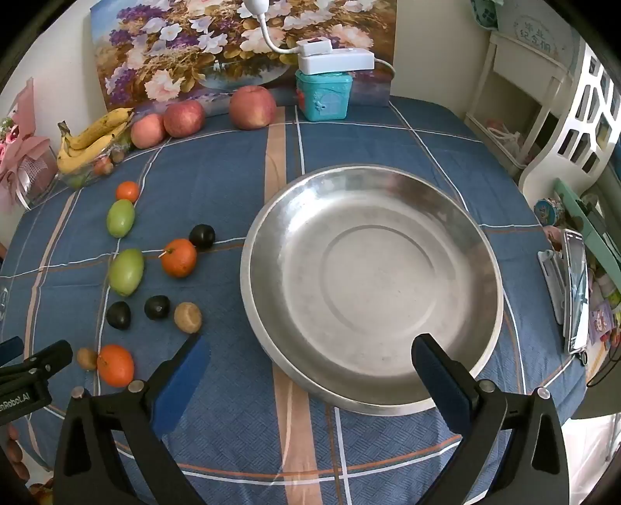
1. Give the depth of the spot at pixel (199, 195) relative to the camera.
25.9 centimeters
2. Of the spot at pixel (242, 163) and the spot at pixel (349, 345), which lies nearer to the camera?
The spot at pixel (349, 345)
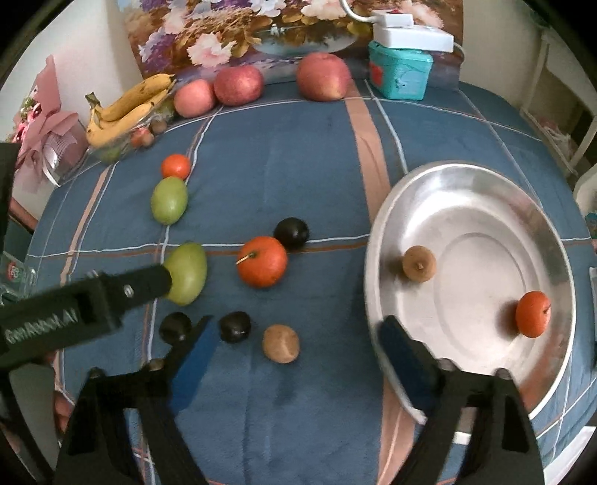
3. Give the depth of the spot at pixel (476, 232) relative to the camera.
16.6 centimeters
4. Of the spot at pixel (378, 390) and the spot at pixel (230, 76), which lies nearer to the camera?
The spot at pixel (378, 390)
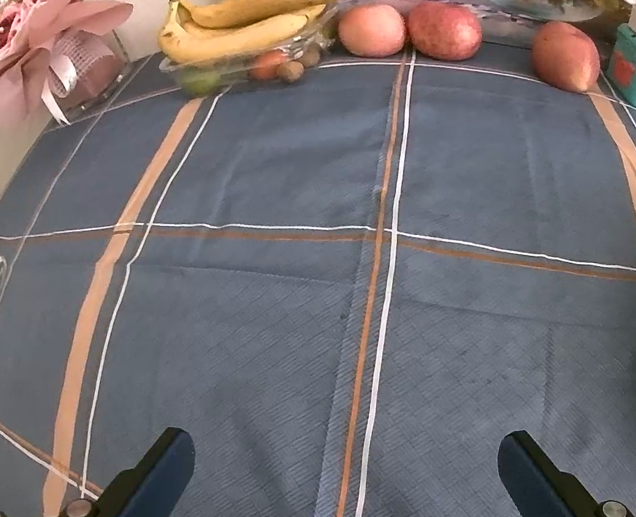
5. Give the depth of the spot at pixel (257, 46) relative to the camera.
32.5 centimeters
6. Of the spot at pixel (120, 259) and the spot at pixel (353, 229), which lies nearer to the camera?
The spot at pixel (353, 229)
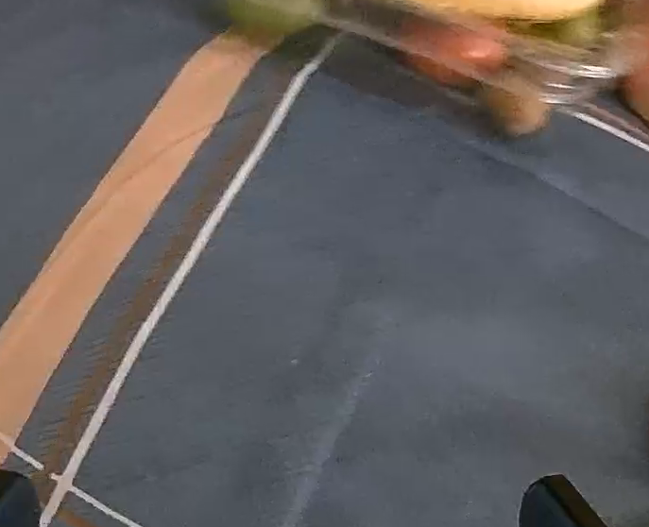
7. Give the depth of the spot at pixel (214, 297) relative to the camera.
18.0 centimeters
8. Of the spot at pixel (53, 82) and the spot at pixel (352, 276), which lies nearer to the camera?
The spot at pixel (352, 276)
